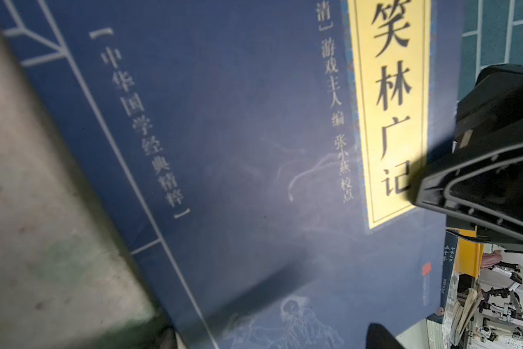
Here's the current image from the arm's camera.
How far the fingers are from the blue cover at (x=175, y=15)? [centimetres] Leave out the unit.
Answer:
9.6
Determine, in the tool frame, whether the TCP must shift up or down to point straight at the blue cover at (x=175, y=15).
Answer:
up
